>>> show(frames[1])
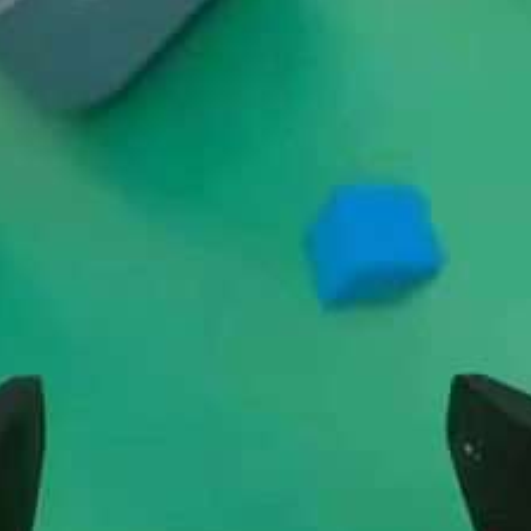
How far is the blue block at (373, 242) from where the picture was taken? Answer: 9.2 in
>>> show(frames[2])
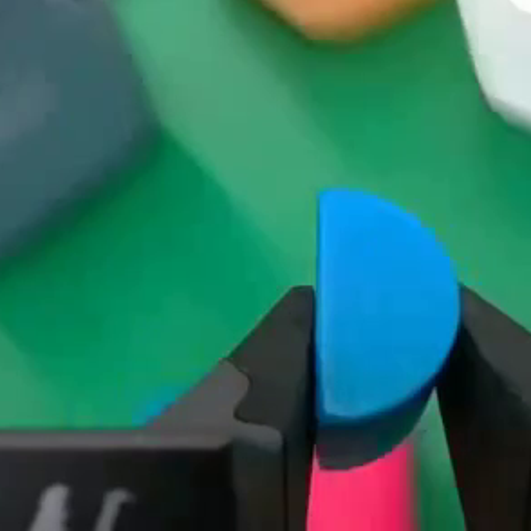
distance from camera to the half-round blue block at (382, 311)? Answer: 3.2 in
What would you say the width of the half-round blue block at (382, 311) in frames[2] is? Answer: 0.8 in
